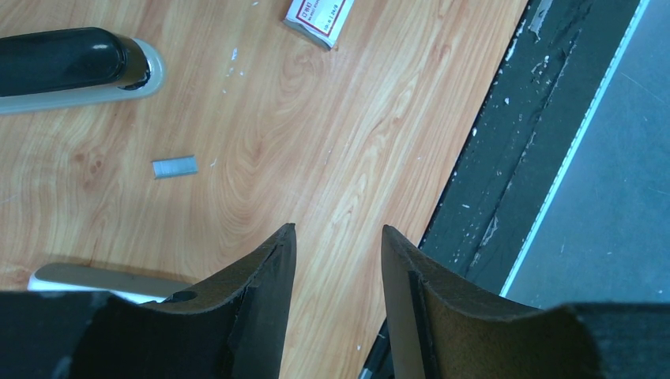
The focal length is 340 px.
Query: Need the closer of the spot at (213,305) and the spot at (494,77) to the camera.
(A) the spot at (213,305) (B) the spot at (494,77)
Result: A
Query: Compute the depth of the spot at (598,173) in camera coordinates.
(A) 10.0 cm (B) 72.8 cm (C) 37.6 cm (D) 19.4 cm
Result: C
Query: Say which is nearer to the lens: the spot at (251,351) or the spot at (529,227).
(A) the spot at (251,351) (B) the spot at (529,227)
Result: A
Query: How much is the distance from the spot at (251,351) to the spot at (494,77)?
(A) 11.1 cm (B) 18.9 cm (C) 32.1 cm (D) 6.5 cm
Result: C
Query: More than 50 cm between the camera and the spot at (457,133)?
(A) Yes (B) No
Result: B
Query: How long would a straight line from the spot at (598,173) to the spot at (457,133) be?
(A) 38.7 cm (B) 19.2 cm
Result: B
